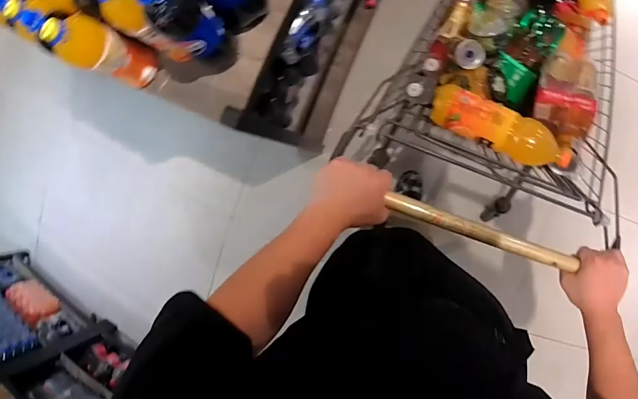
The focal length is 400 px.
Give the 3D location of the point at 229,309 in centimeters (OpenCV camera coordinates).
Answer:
(-11.4, 13.5, 47.4)

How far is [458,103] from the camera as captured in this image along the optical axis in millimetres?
691

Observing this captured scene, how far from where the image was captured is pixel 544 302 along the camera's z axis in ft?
4.466

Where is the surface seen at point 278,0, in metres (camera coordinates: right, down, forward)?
(-0.091, -0.377, 0.703)

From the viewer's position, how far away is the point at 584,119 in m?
0.659

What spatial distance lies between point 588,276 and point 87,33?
0.943 meters

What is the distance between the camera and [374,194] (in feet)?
1.873

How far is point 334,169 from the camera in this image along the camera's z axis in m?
0.562

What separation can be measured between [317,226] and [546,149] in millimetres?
450

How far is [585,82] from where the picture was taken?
2.147ft

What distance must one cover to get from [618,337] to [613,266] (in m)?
0.114

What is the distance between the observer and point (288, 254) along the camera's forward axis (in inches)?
21.09

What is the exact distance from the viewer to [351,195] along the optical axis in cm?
55.9

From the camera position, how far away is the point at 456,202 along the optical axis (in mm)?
1492

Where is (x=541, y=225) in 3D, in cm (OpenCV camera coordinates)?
(92.1, 12.9, 149.2)

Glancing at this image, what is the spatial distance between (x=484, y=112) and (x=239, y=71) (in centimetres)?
47.2
